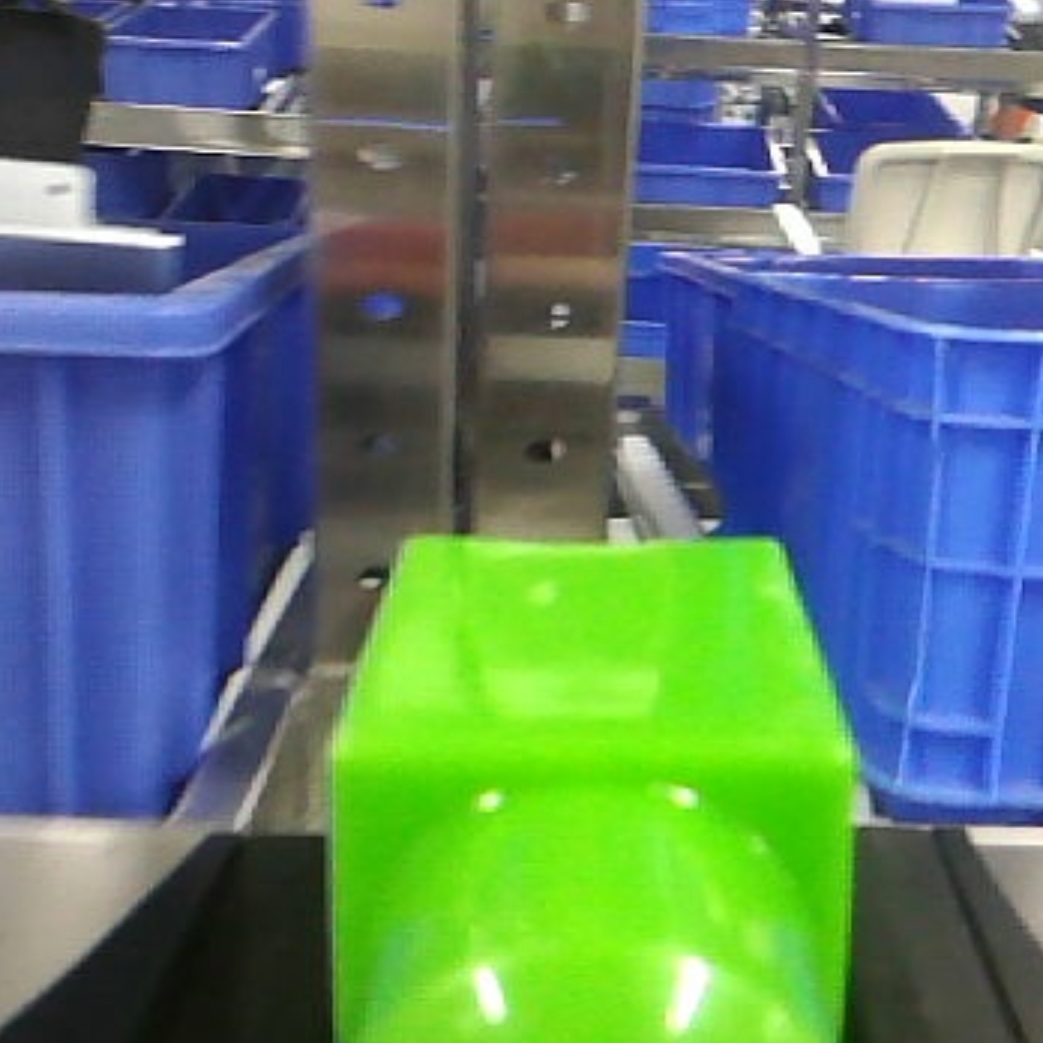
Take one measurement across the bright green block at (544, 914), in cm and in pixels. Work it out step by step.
True span ≈ 3.0 cm
Endpoints: (334, 914), (852, 914)
Span in pixels = 852 − 334 = 518 px
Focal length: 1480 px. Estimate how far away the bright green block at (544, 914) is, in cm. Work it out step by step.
Distance from the camera = focal length × true span ÷ span in pixels = 1480 × 3.0 ÷ 518 = 8.6 cm
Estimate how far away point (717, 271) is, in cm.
84.1
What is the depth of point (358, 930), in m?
0.086
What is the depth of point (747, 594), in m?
0.106
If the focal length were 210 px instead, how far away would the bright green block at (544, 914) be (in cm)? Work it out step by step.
Distance from the camera = focal length × true span ÷ span in pixels = 210 × 3.0 ÷ 518 = 1.2 cm
